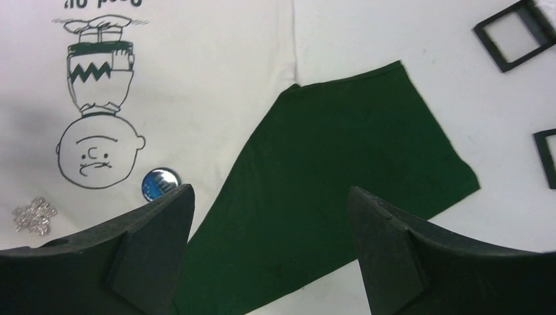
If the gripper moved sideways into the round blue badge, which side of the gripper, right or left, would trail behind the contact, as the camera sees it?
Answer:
right
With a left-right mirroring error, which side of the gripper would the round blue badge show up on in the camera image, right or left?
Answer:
right
